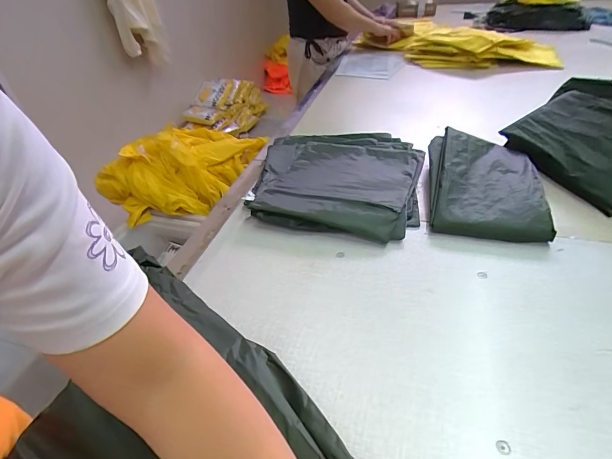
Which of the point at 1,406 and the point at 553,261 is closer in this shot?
the point at 1,406

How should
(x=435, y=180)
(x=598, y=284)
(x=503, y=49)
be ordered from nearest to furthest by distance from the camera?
1. (x=598, y=284)
2. (x=435, y=180)
3. (x=503, y=49)

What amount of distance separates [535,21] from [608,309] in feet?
7.779

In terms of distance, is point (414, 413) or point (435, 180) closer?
point (414, 413)

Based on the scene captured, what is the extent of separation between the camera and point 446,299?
503 mm

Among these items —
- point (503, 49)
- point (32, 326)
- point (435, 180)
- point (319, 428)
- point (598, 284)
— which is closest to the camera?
point (32, 326)

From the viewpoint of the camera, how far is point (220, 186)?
1464 millimetres

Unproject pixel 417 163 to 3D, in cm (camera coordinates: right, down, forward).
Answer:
(24.4, -14.4, 76.9)

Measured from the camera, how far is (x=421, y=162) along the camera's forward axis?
79.0 centimetres

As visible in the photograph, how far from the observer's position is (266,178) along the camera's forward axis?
0.754m

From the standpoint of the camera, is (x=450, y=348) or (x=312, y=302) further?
(x=312, y=302)

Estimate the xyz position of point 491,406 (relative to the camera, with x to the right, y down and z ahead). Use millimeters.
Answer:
(204, 195, 389)

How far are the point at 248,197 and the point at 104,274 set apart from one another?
0.467 meters

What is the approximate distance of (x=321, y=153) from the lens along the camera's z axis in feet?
2.765

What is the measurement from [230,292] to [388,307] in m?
0.238

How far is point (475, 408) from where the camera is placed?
1.274 ft

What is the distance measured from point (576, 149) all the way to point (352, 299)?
1.878ft

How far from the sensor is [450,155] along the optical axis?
711 mm

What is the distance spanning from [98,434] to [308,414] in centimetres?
22.9

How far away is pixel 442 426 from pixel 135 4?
89.83 inches

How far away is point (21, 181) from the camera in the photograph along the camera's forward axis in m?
0.190

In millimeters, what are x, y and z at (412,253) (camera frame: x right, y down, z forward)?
(176, 40, 582)

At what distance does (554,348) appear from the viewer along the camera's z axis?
43.6cm
